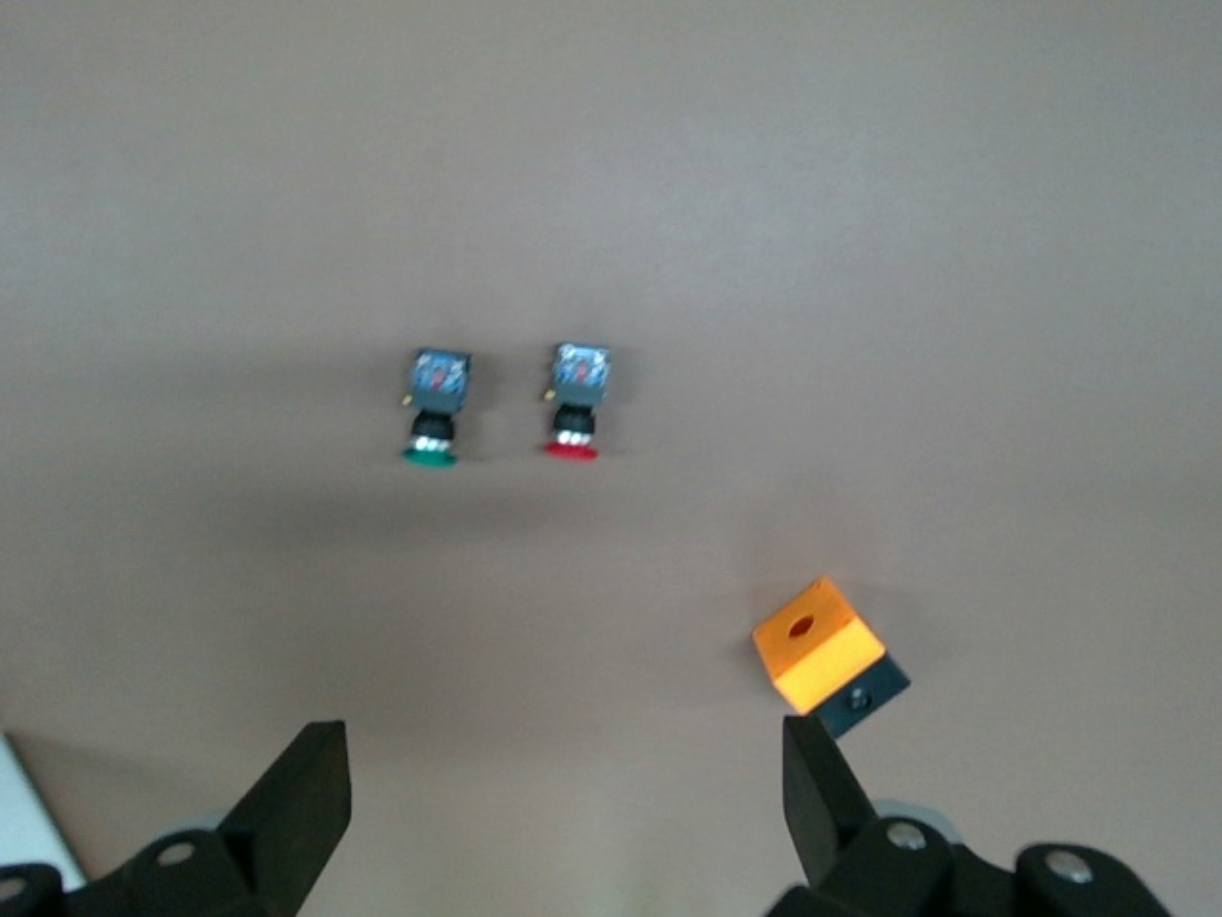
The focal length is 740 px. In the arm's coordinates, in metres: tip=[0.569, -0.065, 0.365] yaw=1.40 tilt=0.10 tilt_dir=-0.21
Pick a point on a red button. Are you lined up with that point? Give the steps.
Red button: at (573, 404)
Going straight down, the gripper lands at: (597, 431)
Gap right in the picture: about -0.016 m
Gap up in the picture: about 0.023 m
Picture right, in the arm's axes = (cos(yaw), sin(yaw)) = (cos(1.40), sin(1.40)) = (0.170, 0.985)
Picture up, in the arm's axes = (-sin(yaw), cos(yaw)) = (-0.985, 0.170)
Move = gap right * picture right + gap up * picture up = -0.016 * (0.170, 0.985) + 0.023 * (-0.985, 0.170) = (-0.025, -0.012) m
Target = tip + move = (0.569, -0.065) + (-0.025, -0.012) = (0.544, -0.077) m
Length of the move = sqrt((-0.025)^2 + (-0.012)^2) = 0.028 m
Lined up (within 0.02 m)? 0.028 >= 0.02, so no
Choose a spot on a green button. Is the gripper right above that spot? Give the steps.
Green button: at (434, 407)
Going straight down, the gripper lands at: (597, 431)
Gap right in the picture: about -0.109 m
Gap up in the picture: about 0.022 m
Picture right, in the arm's axes = (cos(yaw), sin(yaw)) = (cos(1.40), sin(1.40)) = (0.170, 0.985)
Picture up, in the arm's axes = (-sin(yaw), cos(yaw)) = (-0.985, 0.170)
Move = gap right * picture right + gap up * picture up = -0.109 * (0.170, 0.985) + 0.022 * (-0.985, 0.170) = (-0.040, -0.104) m
Target = tip + move = (0.569, -0.065) + (-0.040, -0.104) = (0.529, -0.169) m
Length of the move = sqrt((-0.040)^2 + (-0.104)^2) = 0.111 m
Lined up (within 0.02 m)? 0.111 >= 0.02, so no
